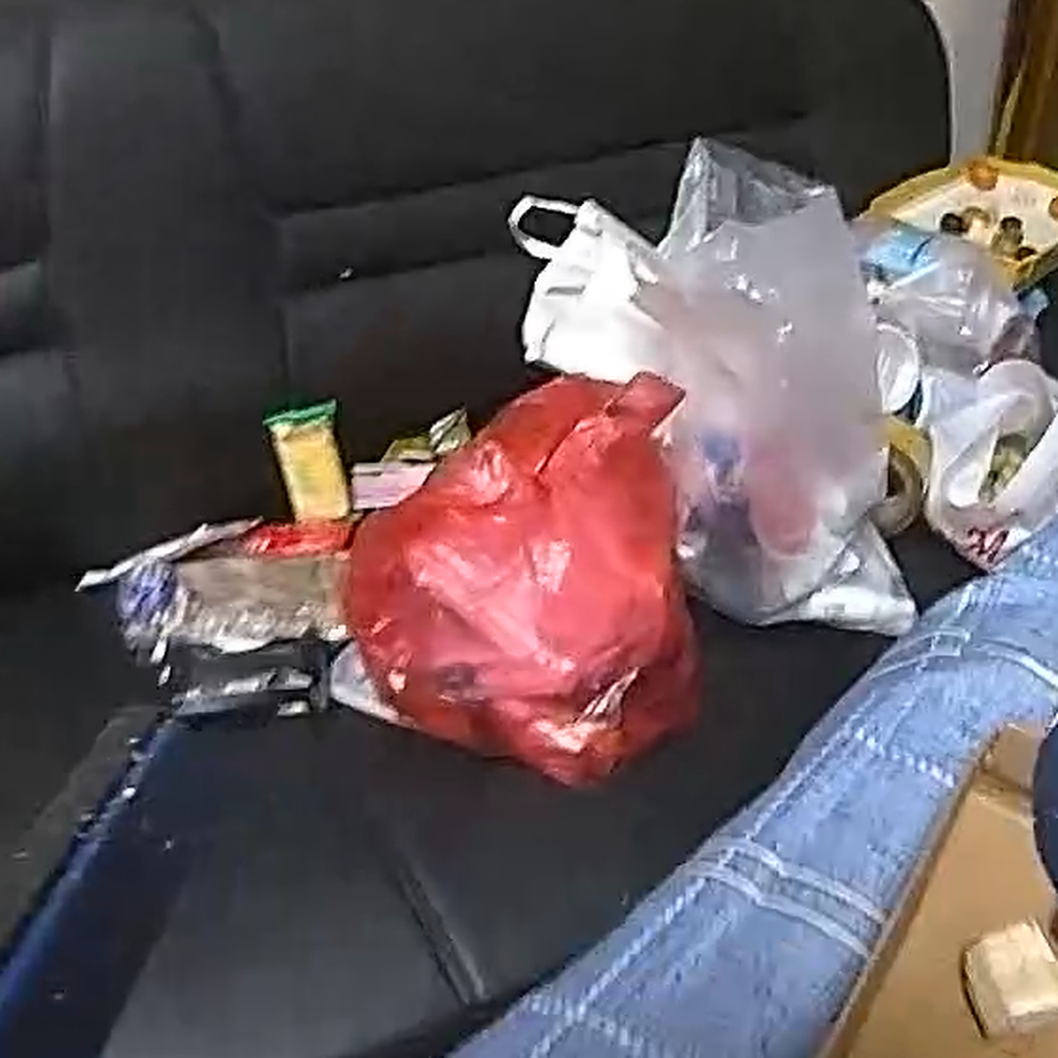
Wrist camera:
The red bag: how wide? Answer: 225 mm.
Estimate the camera's range to the red bag. Answer: 723 mm.
